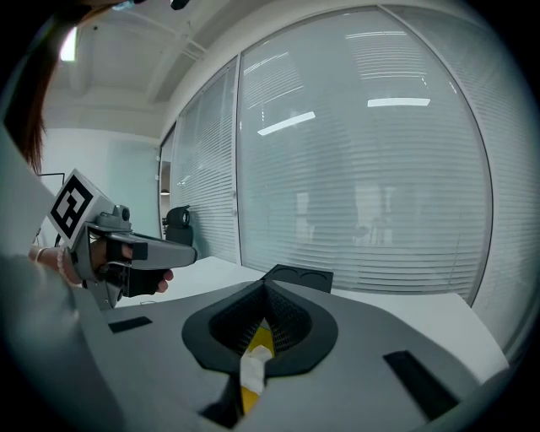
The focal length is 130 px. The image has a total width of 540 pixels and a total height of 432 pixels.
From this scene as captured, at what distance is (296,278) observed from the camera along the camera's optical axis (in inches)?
14.20

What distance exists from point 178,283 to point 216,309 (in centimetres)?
55.6

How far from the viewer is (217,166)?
2.321 feet

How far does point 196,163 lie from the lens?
0.852 m

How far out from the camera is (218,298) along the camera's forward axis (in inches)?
2.78

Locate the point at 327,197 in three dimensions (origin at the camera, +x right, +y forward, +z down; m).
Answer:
(0.191, 0.402, -0.057)

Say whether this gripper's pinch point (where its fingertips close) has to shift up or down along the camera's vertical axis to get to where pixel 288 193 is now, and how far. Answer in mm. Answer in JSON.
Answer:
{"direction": "up", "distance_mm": 135}

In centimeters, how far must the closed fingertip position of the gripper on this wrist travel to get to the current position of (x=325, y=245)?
37.1

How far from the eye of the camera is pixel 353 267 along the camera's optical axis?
36.3 cm

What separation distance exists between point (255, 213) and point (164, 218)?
196.1cm

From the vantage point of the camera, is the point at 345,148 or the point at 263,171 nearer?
the point at 345,148

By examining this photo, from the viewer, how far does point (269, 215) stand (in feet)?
1.763

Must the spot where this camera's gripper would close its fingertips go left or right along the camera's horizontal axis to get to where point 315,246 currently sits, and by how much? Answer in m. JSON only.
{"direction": "right", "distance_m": 0.168}

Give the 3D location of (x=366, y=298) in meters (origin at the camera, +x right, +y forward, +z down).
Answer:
(0.307, 0.306, 0.266)

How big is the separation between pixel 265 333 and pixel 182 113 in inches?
75.98

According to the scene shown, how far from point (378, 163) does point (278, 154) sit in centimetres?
35.8

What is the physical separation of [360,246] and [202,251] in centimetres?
97.5

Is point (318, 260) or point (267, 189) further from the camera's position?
point (267, 189)

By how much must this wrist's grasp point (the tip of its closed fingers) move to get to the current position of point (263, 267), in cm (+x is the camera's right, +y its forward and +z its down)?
(-2.4, 46.5, 19.5)

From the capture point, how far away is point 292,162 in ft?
1.512

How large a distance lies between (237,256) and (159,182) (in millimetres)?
1984

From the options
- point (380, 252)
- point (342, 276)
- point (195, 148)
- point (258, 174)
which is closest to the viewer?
point (380, 252)

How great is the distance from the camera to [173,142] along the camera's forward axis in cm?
113.0

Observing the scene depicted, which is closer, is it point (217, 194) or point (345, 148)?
point (345, 148)

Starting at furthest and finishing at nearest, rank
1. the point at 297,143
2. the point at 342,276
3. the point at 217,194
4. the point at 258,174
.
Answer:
1. the point at 217,194
2. the point at 258,174
3. the point at 297,143
4. the point at 342,276

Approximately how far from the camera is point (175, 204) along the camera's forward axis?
3.646ft

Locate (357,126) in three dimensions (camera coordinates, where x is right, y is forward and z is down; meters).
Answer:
(0.284, 0.318, -0.291)
